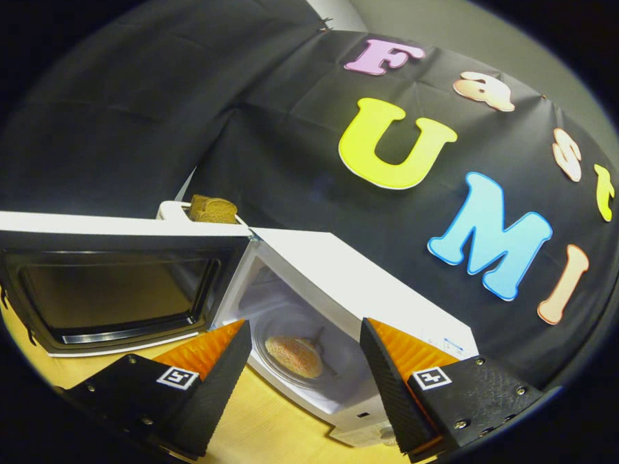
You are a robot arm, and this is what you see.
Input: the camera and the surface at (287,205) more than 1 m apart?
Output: no
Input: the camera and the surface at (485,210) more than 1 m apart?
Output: no
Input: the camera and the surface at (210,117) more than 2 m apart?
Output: no
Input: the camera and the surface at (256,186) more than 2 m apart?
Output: no
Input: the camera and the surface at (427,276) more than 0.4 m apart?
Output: yes
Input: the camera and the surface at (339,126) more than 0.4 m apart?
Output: yes
